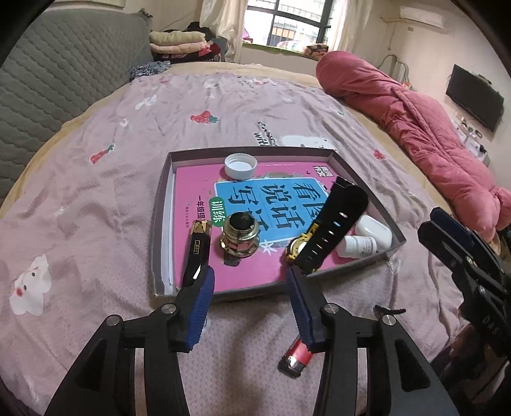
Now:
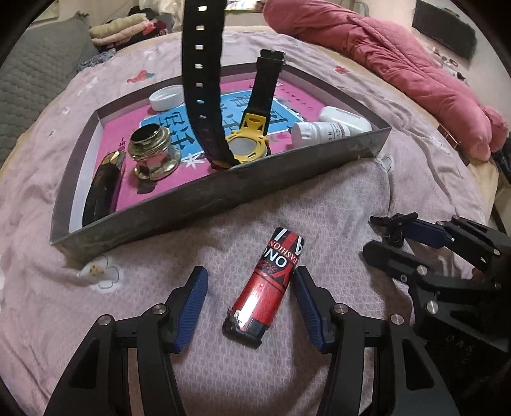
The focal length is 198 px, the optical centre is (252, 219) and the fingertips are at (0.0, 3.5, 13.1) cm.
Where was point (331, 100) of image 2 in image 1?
[368, 205]
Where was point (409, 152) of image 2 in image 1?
[415, 255]
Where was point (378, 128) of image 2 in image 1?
[397, 241]
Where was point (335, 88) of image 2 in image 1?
[373, 191]
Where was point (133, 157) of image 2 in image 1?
[227, 236]
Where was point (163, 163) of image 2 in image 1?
[249, 248]
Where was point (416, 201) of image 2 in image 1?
[410, 294]
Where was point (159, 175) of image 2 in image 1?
[243, 254]
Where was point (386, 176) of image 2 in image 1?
[392, 276]
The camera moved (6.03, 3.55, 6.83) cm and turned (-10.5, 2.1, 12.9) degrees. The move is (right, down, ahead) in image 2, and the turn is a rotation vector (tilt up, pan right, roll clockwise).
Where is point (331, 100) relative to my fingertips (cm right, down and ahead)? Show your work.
Match in image 1: (368, 205)
Lens distortion: too large to triangulate
Estimated depth: about 20.4 cm
Right of the camera: about 10.0 cm
Down from the camera: about -15.1 cm
From the fingertips = (right, down, depth) - fingertips = (10.0, -15.1, 20.4) - (0.0, 3.5, 13.1) = (10.0, -18.6, 7.3) cm
Between the fingers? no
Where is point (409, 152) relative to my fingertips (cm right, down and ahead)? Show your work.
Match in image 1: (415, 255)
Lens distortion: too large to triangulate
Estimated depth: about 18.2 cm
Right of the camera: about 20.0 cm
Down from the camera: about -8.5 cm
From the fingertips = (right, down, depth) - fingertips = (20.0, -8.5, 18.2) - (0.0, 3.5, 13.1) = (20.0, -12.0, 5.1) cm
Between the fingers? no
